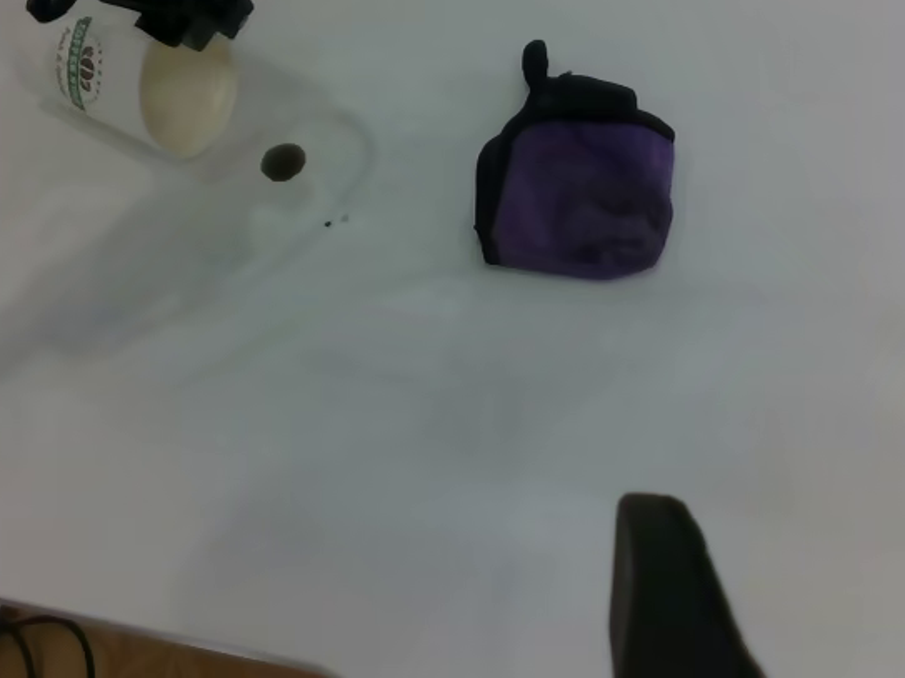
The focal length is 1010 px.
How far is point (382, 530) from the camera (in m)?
0.495
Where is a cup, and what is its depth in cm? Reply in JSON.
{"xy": [145, 72], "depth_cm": 59.9}
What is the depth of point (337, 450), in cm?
52.1
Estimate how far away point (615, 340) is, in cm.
54.1
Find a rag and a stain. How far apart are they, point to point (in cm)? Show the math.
Rag: pixel (577, 187), depth ~ 57.1 cm
Stain: pixel (284, 164), depth ~ 63.2 cm
Offset across the image ~ 17.5 cm
Depth offset = 63.2 - 57.1 = 6.1 cm
Total distance = sqrt(offset across the image**2 + depth offset**2) = sqrt(17.5**2 + 6.1**2) = 18.5 cm
